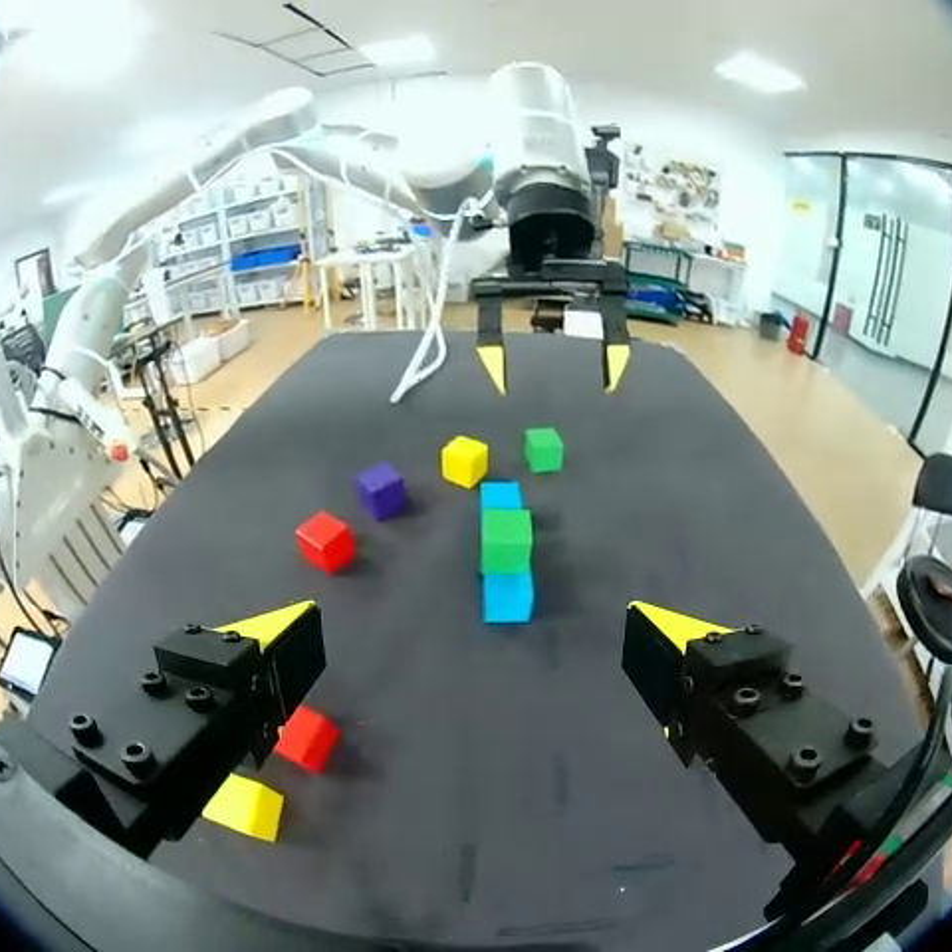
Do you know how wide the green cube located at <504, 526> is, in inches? 1.2 in
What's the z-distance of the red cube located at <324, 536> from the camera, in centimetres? 28.0 cm
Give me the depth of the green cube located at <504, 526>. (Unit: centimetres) 25.4 cm
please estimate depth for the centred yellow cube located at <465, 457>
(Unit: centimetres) 36.8 cm
